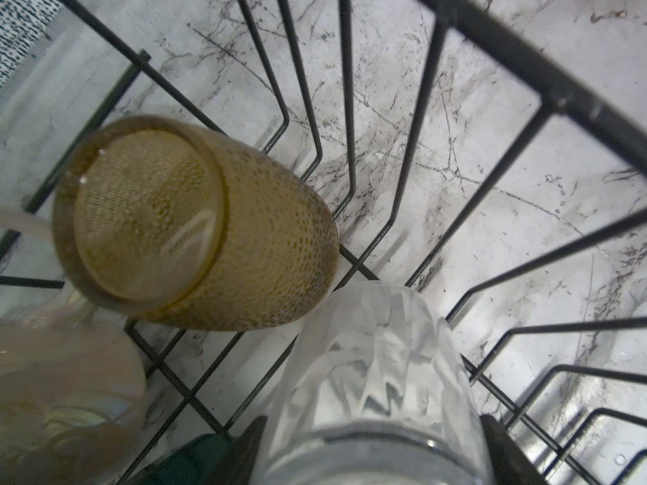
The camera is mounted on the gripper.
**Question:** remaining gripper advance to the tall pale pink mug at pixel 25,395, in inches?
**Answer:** about 0.5 in

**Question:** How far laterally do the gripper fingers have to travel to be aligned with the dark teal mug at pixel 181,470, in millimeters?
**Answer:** 46 mm left

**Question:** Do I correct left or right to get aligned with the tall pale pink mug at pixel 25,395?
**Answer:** left

